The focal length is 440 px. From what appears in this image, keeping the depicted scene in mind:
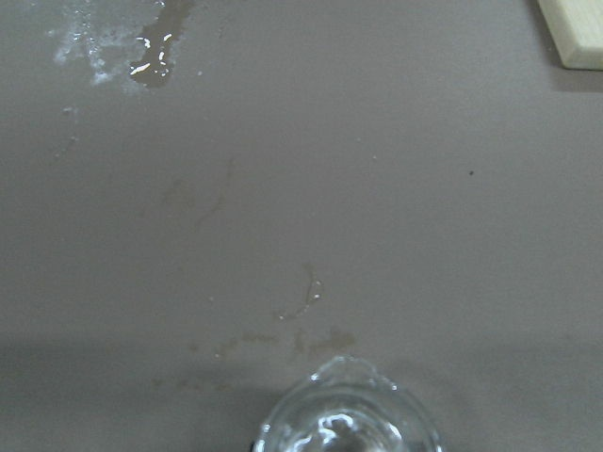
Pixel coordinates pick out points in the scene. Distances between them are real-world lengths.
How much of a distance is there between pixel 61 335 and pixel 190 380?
0.203 feet

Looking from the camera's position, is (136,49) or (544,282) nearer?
(544,282)

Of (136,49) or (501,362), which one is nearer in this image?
(501,362)

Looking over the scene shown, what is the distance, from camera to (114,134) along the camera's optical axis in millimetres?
247

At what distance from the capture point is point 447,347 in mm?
190

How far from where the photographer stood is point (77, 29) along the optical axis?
29.1 centimetres

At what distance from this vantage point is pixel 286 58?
0.279 meters

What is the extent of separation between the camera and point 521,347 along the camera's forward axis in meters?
0.191

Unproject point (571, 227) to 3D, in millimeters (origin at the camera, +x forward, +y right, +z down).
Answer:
(221, 136, 1)

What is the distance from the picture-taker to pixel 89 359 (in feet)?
0.611

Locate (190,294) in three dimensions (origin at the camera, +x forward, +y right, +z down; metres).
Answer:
(0.201, -0.052, 0.032)

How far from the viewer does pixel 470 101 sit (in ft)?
0.862

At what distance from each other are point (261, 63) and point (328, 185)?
0.102 metres

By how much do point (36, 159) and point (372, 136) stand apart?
7.34 inches

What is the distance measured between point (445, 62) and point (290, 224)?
6.06 inches

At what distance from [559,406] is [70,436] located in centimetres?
19.8

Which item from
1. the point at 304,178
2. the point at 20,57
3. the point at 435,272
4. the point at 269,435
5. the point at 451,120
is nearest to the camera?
the point at 269,435

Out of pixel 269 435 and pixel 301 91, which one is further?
pixel 301 91

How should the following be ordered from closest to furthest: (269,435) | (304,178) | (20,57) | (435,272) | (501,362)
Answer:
(269,435) < (501,362) < (435,272) < (304,178) < (20,57)

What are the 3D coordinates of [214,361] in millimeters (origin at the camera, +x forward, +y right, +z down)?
(186, -38, 58)

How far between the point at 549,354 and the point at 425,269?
0.207 feet

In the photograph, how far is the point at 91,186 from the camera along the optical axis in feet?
0.752

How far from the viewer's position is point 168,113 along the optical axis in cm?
25.5
